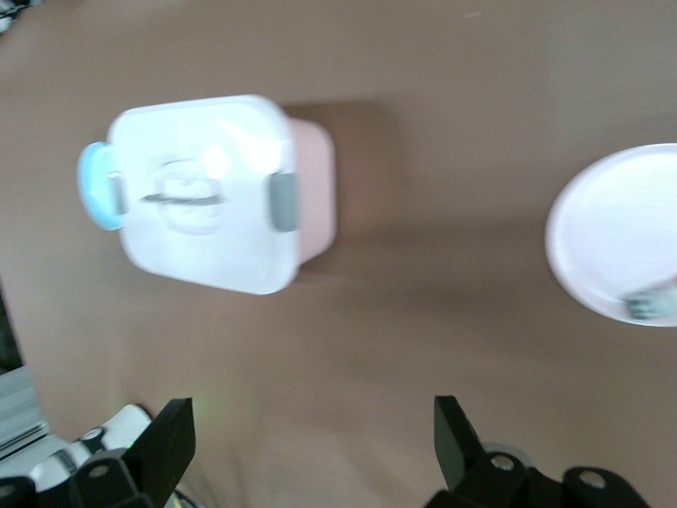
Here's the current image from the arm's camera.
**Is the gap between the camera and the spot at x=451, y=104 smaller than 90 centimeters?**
yes

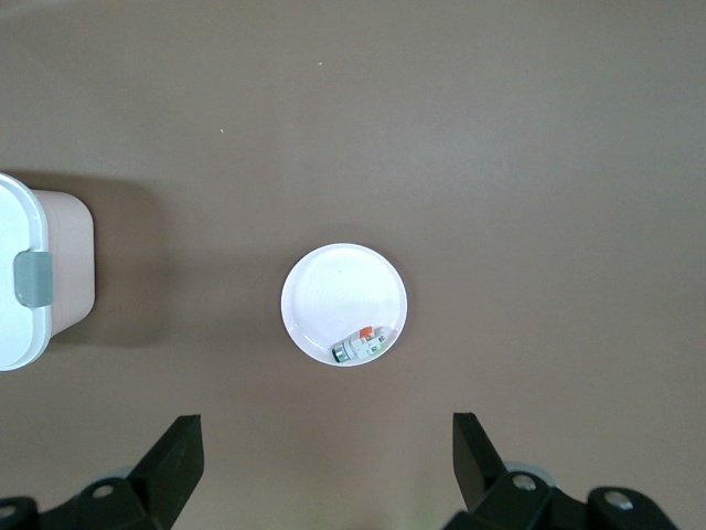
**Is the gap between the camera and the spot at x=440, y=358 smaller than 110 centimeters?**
yes

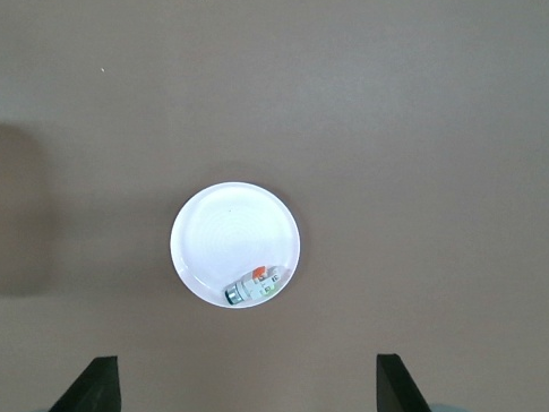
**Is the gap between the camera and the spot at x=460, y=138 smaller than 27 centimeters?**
no

